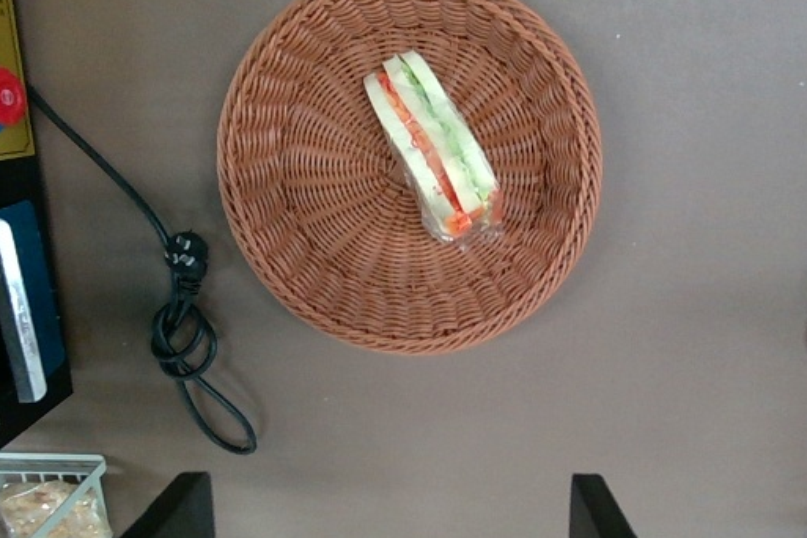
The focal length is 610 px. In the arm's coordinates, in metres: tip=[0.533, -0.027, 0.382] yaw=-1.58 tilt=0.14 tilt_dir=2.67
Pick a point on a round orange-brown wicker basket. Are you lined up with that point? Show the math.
Round orange-brown wicker basket: at (296, 217)
Spot straight below the gripper: (452, 221)
Offset right in the image ≈ -0.133 m
Offset up in the image ≈ 0.006 m
Image right, in the arm's axes = (cos(yaw), sin(yaw)) = (cos(-1.58), sin(-1.58)) = (-0.009, -1.000)
Image up, in the arm's axes = (-sin(yaw), cos(yaw)) = (1.000, -0.009)
Move = offset right × image right + offset up × image up = -0.133 × (-0.009, -1.000) + 0.006 × (1.000, -0.009) = (0.007, 0.133) m
New position = tip + move = (0.533, -0.027) + (0.007, 0.133) = (0.540, 0.106) m
Length of the move = √(0.007² + 0.133²) = 0.133 m
Lined up (within 0.02 m)? 0.133 ≥ 0.02, so no
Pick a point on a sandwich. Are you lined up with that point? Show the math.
Sandwich: at (434, 151)
Spot straight below the gripper: (452, 221)
Offset right in the image ≈ -0.008 m
Offset up in the image ≈ 0.066 m
Image right, in the arm's axes = (cos(yaw), sin(yaw)) = (cos(-1.58), sin(-1.58)) = (-0.009, -1.000)
Image up, in the arm's axes = (-sin(yaw), cos(yaw)) = (1.000, -0.009)
Move = offset right × image right + offset up × image up = -0.008 × (-0.009, -1.000) + 0.066 × (1.000, -0.009) = (0.066, 0.007) m
New position = tip + move = (0.533, -0.027) + (0.066, 0.007) = (0.599, -0.020) m
Length of the move = √(0.066² + 0.007²) = 0.066 m
Lined up (within 0.02 m)? 0.066 ≥ 0.02, so no
